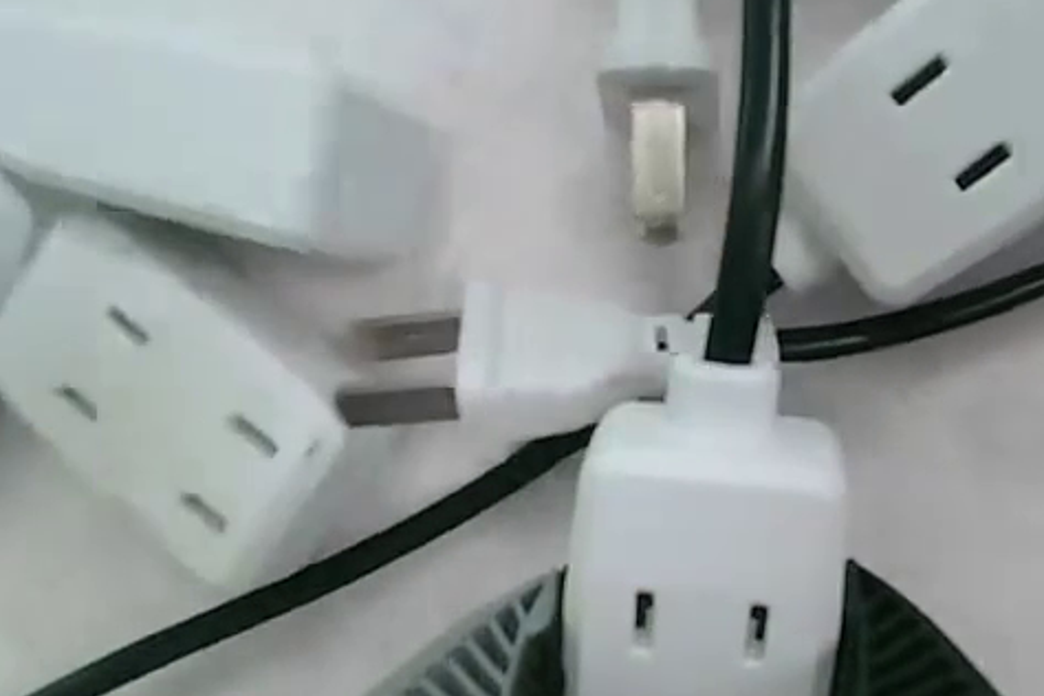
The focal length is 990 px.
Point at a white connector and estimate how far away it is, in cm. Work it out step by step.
Pixel: (135, 351)
Edges: (35, 261), (328, 525)
Span in the image = sqrt((328 - 35)**2 + (525 - 261)**2) = 394 px
Physical span ~ 4.9 cm
Distance = focal length * physical span / span in the image = 990 * 4.9 / 394 = 12.3 cm
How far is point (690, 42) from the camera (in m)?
0.115
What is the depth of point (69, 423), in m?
0.128
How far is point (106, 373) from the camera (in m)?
0.126
